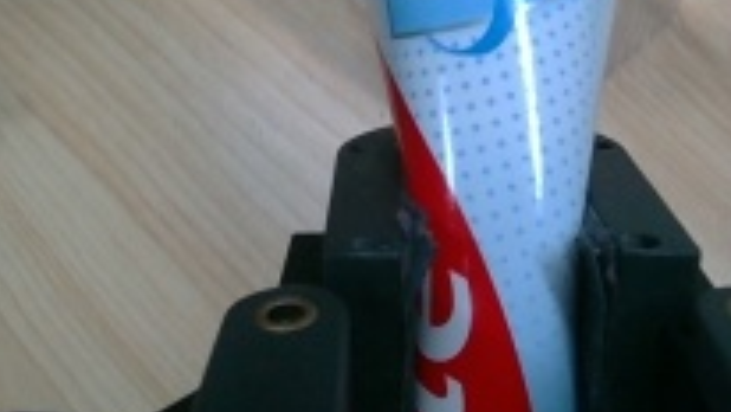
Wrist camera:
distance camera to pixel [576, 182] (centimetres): 8
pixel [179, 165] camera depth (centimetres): 26
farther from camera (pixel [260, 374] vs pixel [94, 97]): pixel [94, 97]
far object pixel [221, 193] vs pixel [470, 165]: pixel [221, 193]
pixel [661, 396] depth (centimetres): 8
